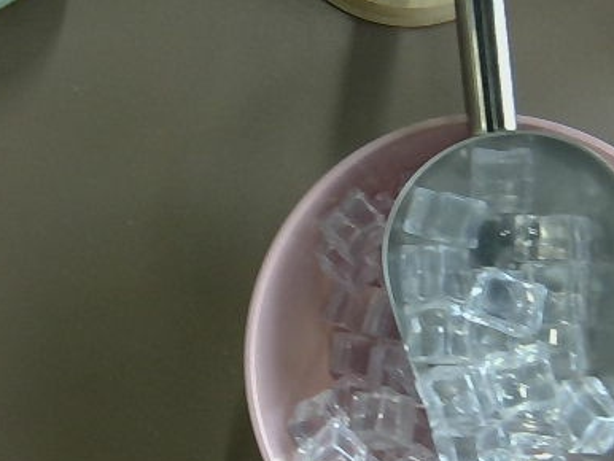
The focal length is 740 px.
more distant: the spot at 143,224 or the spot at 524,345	the spot at 143,224
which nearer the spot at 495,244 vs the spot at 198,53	the spot at 495,244
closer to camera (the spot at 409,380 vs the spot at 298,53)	the spot at 409,380
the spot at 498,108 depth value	284 mm
